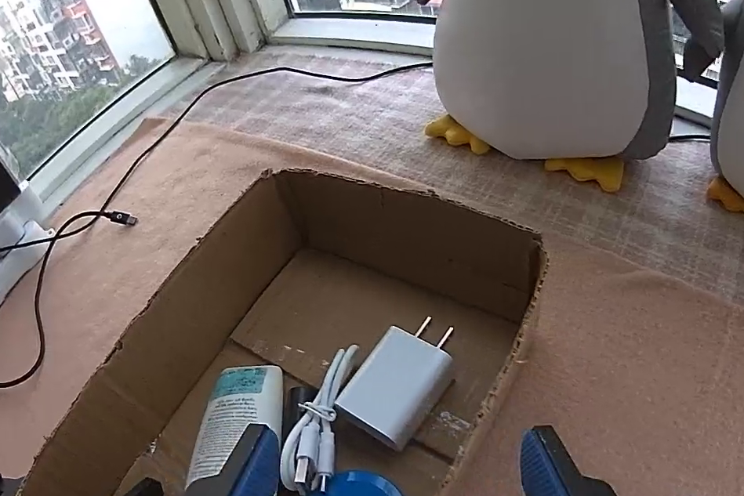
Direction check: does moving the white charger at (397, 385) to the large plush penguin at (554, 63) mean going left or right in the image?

right

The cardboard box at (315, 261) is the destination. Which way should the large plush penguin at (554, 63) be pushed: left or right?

left

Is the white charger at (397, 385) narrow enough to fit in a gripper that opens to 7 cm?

yes

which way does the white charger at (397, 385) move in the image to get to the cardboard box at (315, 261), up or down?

up

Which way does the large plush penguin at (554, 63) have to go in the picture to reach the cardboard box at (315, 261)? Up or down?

down

